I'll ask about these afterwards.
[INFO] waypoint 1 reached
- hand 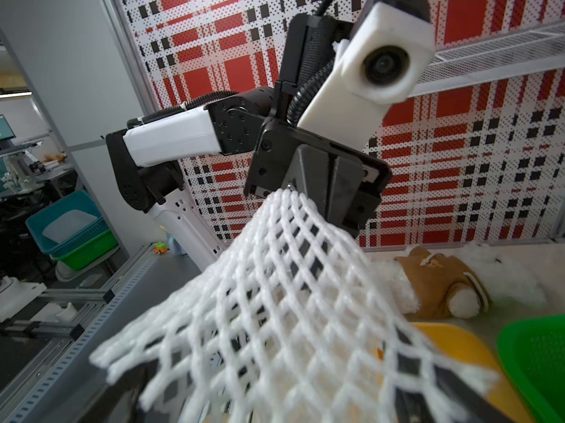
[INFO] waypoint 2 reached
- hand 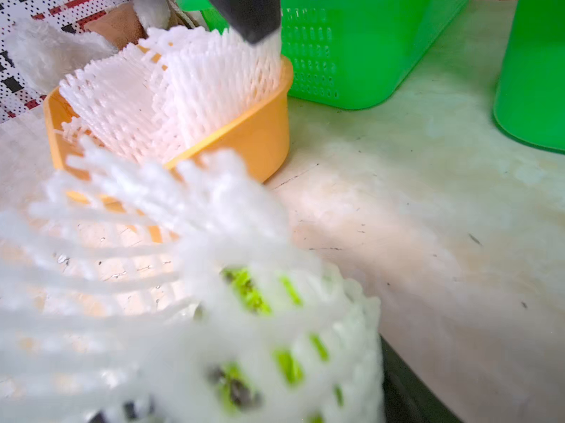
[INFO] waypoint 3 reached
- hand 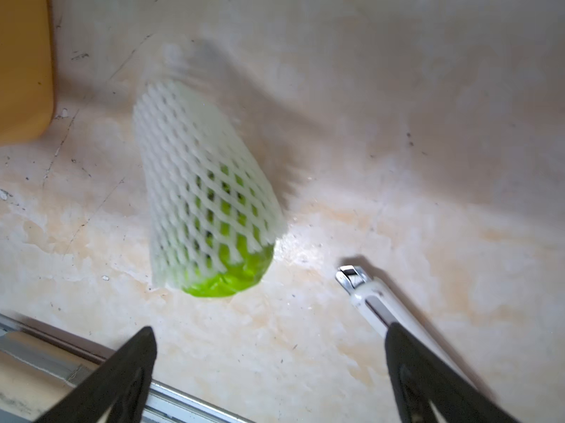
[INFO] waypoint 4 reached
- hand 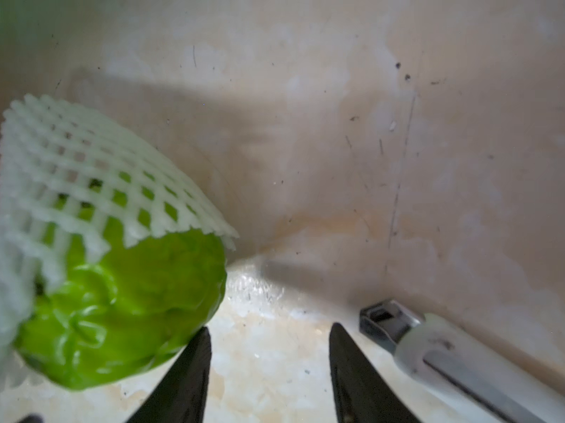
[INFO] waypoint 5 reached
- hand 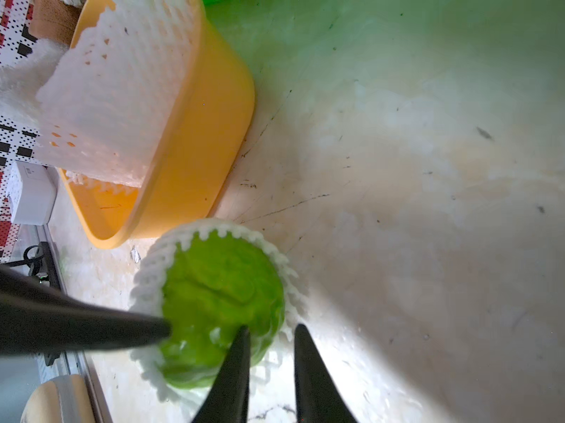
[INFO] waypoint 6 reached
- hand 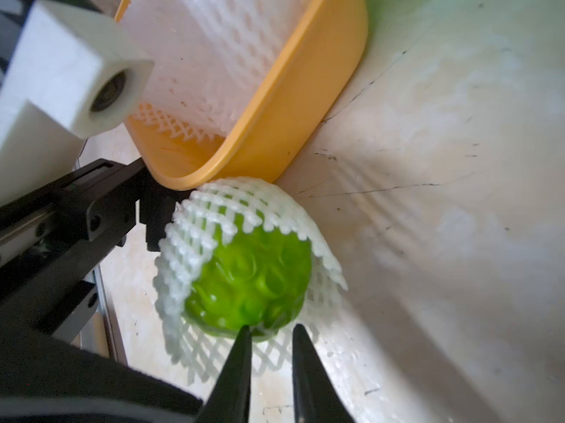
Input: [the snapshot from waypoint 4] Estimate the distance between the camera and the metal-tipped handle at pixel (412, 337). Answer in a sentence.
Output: The camera is separated from the metal-tipped handle at pixel (412, 337) by 101 mm.
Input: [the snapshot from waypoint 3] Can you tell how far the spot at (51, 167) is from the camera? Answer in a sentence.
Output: The camera sees the spot at (51, 167) at a depth of 195 mm.
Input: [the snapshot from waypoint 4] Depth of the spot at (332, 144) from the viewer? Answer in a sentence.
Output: In camera coordinates, the spot at (332, 144) has a depth of 104 mm.
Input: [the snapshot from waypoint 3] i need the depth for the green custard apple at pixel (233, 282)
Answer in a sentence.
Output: The z-distance from the camera to the green custard apple at pixel (233, 282) is 122 mm.
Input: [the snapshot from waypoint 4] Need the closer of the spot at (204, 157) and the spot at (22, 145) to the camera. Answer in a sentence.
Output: Between the spot at (204, 157) and the spot at (22, 145), the one closer to the camera is the spot at (22, 145).
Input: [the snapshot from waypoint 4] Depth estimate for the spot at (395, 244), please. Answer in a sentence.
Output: Relative to the camera, the spot at (395, 244) sits at a depth of 106 mm.
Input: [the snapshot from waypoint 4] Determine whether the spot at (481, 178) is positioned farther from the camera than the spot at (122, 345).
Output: yes
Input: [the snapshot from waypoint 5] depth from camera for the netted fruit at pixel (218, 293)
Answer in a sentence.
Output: Seen from the camera, the netted fruit at pixel (218, 293) lies at a depth of 95 mm.
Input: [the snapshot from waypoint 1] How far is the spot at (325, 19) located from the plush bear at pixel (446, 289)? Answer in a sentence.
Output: Measured in 3D, the distance from the spot at (325, 19) to the plush bear at pixel (446, 289) is 458 mm.
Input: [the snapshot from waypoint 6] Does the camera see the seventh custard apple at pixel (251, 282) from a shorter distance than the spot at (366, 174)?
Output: yes
